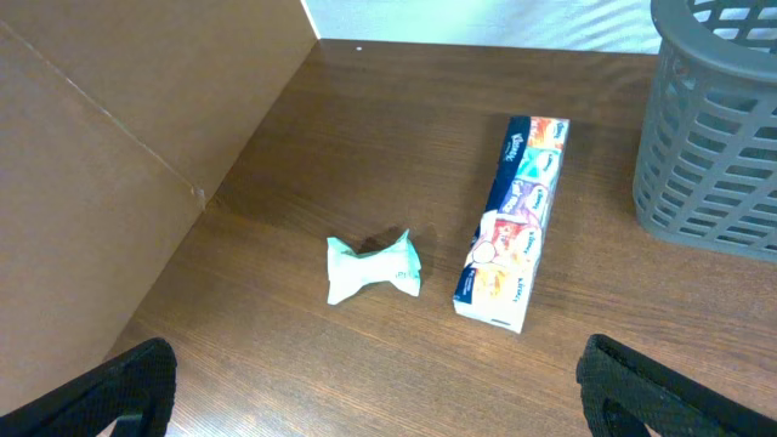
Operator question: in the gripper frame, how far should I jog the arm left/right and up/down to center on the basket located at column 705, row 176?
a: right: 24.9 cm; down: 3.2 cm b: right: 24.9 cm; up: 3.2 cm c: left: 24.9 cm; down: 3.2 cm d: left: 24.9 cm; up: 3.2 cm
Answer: a
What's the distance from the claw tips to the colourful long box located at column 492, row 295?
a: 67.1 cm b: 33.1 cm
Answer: b
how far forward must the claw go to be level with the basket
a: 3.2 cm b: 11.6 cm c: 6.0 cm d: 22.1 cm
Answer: d
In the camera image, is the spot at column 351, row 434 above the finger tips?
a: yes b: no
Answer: b
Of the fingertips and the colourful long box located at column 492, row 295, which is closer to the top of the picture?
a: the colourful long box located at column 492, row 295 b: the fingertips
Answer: a
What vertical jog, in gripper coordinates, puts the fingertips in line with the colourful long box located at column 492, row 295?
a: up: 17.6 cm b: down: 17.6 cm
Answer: b
